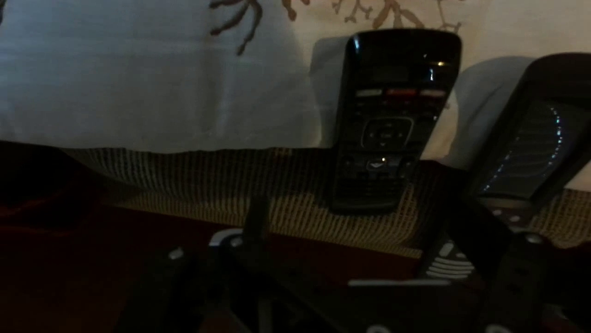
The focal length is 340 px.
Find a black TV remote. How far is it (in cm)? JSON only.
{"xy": [401, 67], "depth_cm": 15.0}
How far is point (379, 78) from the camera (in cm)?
15.4
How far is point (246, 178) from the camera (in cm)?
26.4
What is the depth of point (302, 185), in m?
0.27
